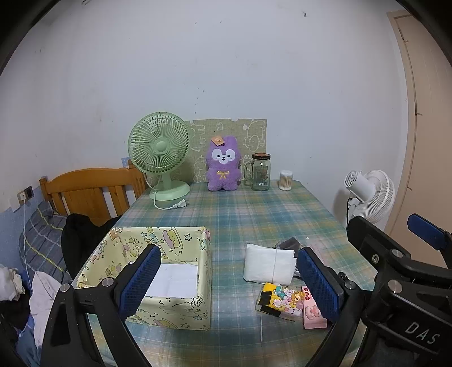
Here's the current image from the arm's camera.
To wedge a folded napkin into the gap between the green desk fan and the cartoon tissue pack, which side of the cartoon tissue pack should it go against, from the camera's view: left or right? left
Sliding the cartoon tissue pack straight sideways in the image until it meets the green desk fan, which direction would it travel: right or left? left
